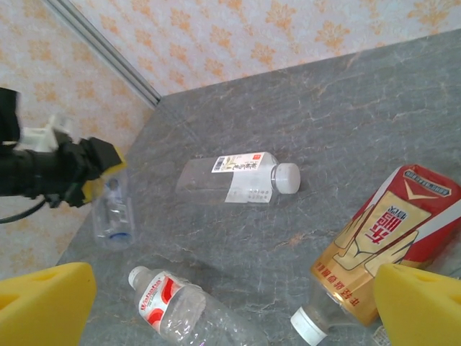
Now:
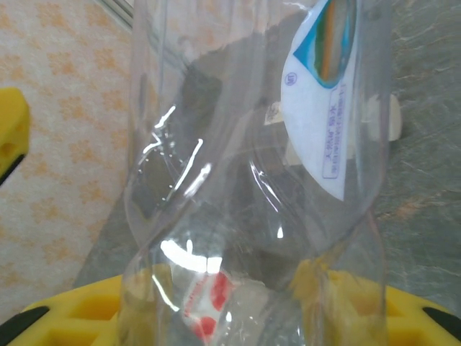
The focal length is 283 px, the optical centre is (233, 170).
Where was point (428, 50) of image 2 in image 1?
[324, 131]
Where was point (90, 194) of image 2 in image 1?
[61, 209]
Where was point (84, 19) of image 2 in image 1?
[70, 55]
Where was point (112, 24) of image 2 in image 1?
[94, 60]
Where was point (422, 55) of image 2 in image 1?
[320, 134]
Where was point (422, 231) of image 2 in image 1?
[300, 255]
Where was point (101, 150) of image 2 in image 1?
hidden
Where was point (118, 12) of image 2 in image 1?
[101, 51]
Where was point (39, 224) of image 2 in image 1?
[10, 235]
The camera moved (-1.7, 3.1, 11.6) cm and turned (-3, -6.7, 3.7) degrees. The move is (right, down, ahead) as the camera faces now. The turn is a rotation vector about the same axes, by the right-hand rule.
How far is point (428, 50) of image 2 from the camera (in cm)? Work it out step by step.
Same point in image 1: (324, 131)
Lens distortion: small
Corrected for the turn = (324, 131) rotated by (3, 6.7, -3.7) degrees = (360, 106)
Parallax in x = 360 - 428 = -68 px
Pixels from centre = 360 - 233 = 127 px
Depth = (focal length * move right - pixels from centre * move ahead) / parallax = (283 * (-1.7) - 127 * 11.6) / (-68) = (-481.1 - 1473.2) / (-68) = -1954.3 / (-68) = 28.7 cm
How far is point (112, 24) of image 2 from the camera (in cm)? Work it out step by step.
Same point in image 1: (94, 60)
Lens distortion: small
Corrected for the turn = (94, 60) rotated by (3, 6.7, -3.7) degrees = (124, 57)
Parallax in y = 57 - 24 = 33 px
Pixels from centre = 57 - 170 = -113 px
Depth = (focal length * move down - pixels from centre * move ahead) / parallax = (283 * 3.1 - (-113) * 11.6) / 33 = (877.3 - (-1310.8)) / 33 = 2188.1 / 33 = 66.3 cm
